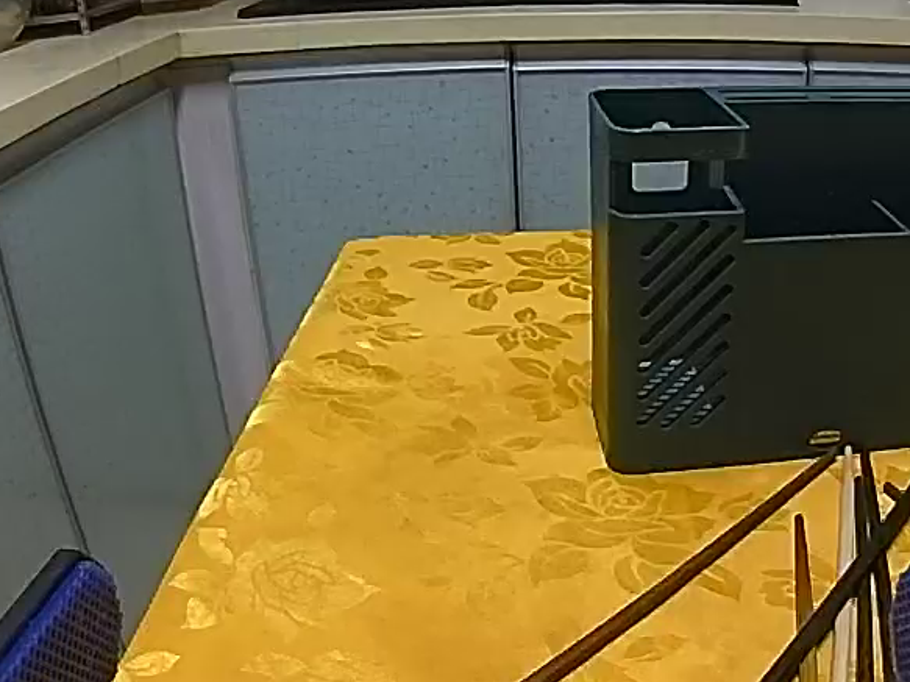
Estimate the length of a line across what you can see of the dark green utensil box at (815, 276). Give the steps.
Physical size ≈ 16.7 cm
Endpoints: (814, 89), (816, 445)
Apparent size = √((816 - 814)² + (445 - 89)²) = 356 px
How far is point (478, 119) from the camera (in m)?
1.19
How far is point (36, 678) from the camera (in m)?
0.09
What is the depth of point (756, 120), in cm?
41.9
